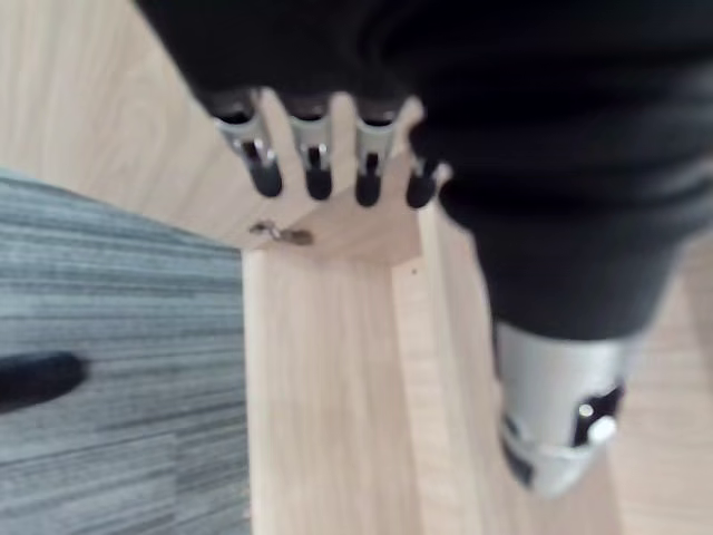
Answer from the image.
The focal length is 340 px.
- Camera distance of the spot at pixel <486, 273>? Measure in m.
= 0.050
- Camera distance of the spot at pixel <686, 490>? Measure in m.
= 0.426
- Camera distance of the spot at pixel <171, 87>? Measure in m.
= 0.280
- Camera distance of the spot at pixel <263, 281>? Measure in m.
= 0.614
